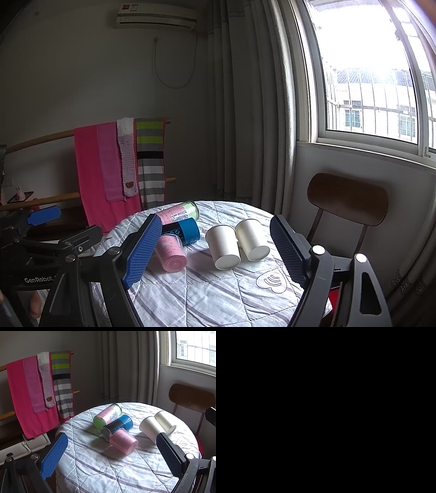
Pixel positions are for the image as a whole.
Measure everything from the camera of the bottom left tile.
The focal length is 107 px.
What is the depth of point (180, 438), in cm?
32.6
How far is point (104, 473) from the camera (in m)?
0.237
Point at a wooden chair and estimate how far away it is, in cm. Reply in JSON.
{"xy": [191, 396], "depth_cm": 68.1}
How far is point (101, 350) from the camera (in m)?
1.344
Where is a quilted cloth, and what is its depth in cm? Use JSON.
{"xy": [117, 475], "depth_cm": 22.8}
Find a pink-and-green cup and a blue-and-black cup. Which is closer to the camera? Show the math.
Pink-and-green cup: pixel (108, 416), depth ≈ 40.9 cm
Blue-and-black cup: pixel (117, 426), depth ≈ 34.8 cm
Comparison: 34.8 < 40.9
Answer: blue-and-black cup
